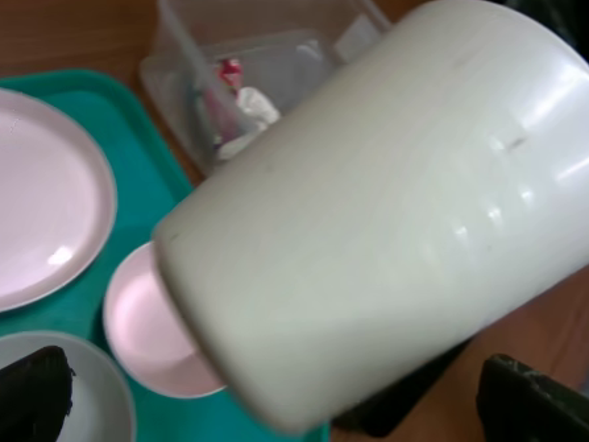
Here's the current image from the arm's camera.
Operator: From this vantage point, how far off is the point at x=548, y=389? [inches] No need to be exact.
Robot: 3 inches
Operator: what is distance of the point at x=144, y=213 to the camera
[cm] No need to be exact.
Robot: 38 centimetres
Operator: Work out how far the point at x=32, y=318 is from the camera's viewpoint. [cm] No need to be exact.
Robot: 30 centimetres
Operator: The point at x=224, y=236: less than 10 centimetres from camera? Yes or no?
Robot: yes
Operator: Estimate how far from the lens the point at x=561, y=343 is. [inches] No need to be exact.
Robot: 25 inches
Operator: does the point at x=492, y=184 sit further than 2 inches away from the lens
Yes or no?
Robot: yes
